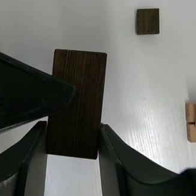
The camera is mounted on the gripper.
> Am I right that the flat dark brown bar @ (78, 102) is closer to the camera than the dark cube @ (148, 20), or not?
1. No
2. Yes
2
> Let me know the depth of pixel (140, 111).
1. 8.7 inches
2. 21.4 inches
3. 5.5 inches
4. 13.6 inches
4
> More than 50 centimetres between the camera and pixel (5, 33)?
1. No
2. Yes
1
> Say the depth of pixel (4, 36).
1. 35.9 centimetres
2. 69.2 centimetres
1
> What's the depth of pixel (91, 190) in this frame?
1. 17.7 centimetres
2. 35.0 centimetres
2
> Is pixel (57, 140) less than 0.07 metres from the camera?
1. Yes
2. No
2
